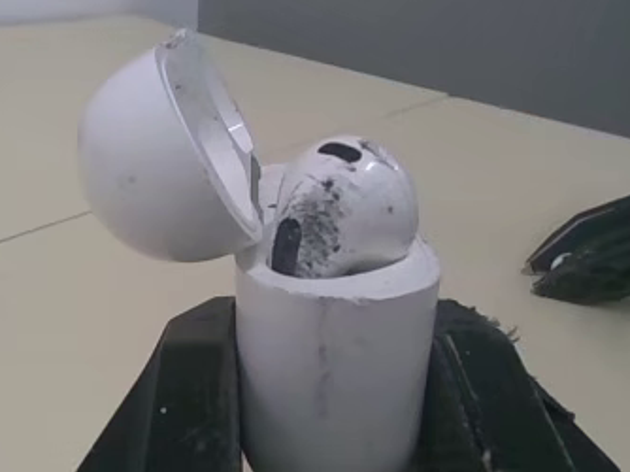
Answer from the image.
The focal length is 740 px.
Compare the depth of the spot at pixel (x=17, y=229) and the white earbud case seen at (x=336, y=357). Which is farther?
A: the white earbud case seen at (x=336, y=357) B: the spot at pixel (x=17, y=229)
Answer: B
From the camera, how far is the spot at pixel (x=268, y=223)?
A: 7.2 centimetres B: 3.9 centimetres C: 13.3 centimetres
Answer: A
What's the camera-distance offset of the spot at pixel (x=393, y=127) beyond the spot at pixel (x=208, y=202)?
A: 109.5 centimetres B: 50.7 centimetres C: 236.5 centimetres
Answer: B
